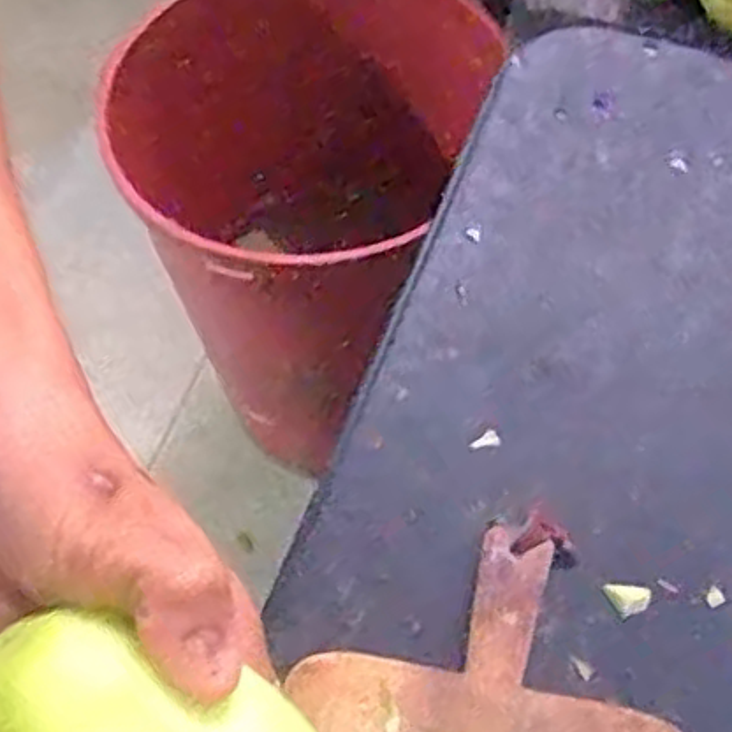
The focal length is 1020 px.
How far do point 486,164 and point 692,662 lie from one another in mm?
395

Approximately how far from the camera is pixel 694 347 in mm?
686

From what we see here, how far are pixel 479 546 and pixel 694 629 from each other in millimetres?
140

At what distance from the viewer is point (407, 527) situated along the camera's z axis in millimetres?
637

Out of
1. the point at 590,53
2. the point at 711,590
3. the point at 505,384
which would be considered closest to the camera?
the point at 711,590

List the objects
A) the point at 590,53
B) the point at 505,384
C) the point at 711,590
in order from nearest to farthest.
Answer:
the point at 711,590 → the point at 505,384 → the point at 590,53

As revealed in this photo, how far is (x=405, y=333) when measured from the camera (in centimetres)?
70.9

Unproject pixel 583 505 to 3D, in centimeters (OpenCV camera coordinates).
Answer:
(13.9, 8.9, 63.3)

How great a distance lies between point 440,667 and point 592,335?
260 millimetres

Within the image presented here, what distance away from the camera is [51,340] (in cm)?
31.8

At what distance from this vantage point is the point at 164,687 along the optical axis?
9.34 inches

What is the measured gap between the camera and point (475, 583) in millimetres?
588

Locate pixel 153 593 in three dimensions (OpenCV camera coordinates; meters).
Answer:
(-0.051, 0.055, 0.242)

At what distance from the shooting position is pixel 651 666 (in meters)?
0.576

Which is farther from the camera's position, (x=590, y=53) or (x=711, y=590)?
(x=590, y=53)

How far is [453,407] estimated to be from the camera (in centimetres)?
67.5

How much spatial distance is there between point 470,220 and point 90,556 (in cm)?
54.3

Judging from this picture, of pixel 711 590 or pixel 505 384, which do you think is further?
pixel 505 384

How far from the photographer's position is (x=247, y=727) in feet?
0.791

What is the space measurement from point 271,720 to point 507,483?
0.412m

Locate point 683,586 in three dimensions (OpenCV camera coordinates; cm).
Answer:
(19.6, 13.6, 60.2)

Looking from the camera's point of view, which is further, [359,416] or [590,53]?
[590,53]

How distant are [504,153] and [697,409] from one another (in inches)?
9.69
